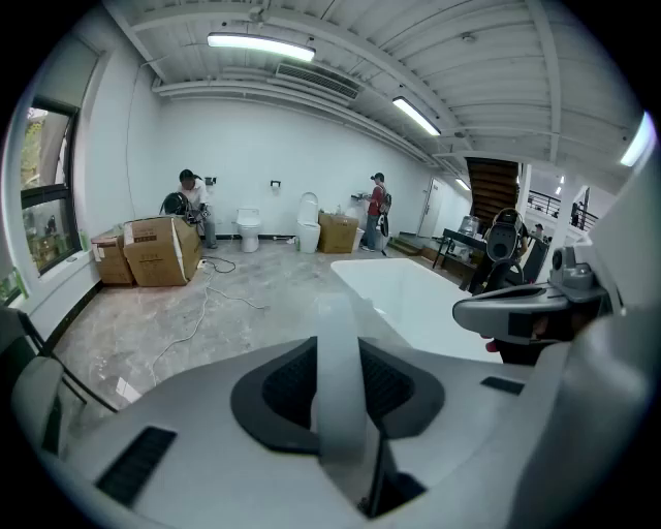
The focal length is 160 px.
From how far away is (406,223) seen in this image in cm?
424.1

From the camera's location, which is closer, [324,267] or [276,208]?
[324,267]

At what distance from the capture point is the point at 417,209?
13.851 ft

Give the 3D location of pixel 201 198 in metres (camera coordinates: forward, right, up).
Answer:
(1.586, -1.676, 0.830)

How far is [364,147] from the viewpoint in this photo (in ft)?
9.21

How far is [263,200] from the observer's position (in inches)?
99.53

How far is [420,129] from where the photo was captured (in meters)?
2.32

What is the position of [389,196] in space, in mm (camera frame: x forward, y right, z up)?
(2760, 1117, 1275)

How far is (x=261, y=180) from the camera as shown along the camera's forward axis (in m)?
2.36

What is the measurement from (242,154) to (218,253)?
1655 mm

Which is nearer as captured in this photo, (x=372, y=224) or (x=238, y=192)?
(x=238, y=192)

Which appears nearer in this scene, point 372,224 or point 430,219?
point 372,224

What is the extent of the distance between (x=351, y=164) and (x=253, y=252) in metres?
2.54

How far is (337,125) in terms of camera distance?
2.41 metres

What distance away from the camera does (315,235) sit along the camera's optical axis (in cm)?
240.8

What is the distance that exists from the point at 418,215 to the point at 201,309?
5.34 meters

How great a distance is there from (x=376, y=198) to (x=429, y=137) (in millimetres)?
1983

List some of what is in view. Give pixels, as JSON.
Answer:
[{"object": "pale handle", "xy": [338, 398]}]
